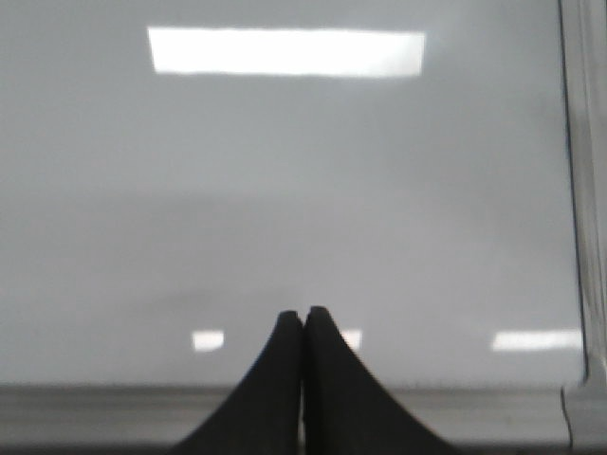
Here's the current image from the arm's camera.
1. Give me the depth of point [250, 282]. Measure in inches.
About 7.5in.
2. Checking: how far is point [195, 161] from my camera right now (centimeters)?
Its depth is about 19.9cm.
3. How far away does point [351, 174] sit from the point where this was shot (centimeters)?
Around 20.7cm.
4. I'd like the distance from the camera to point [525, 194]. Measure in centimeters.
21.4cm, roughly.
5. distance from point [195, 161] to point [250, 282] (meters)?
About 0.057m.
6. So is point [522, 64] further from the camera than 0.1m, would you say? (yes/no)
Yes
